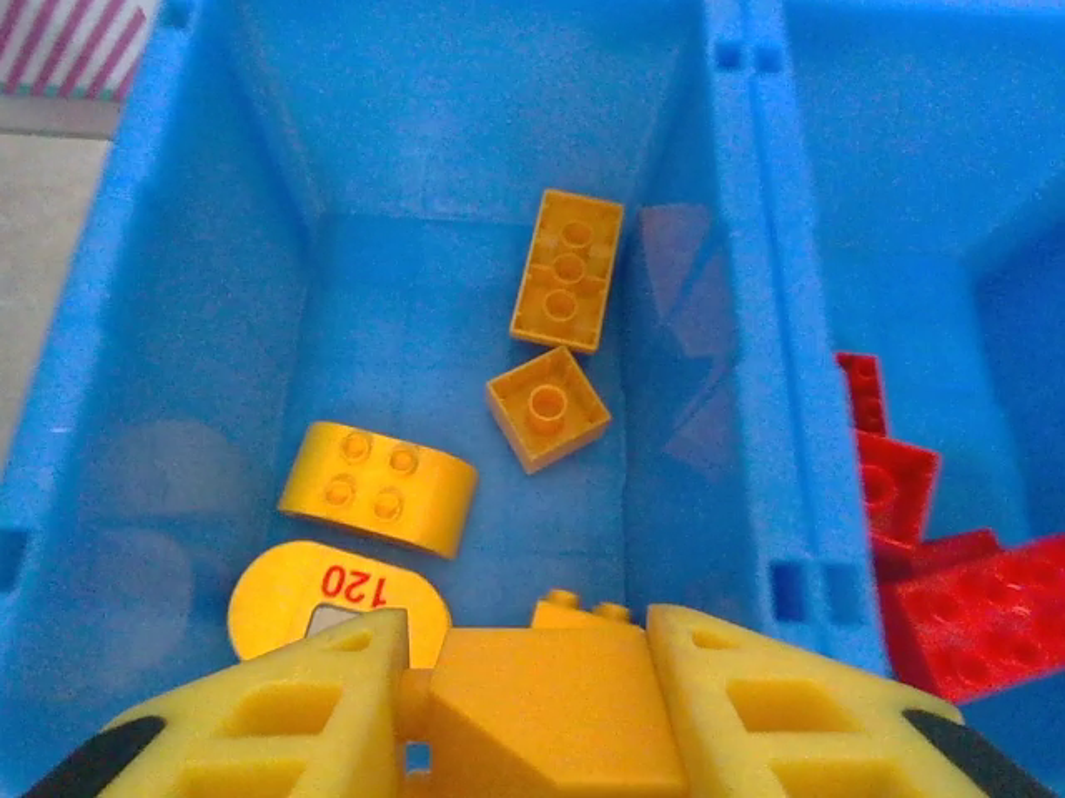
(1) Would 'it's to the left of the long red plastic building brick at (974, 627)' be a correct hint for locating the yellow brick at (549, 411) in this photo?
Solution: yes
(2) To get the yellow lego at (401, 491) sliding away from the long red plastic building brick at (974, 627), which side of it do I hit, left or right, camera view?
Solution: right
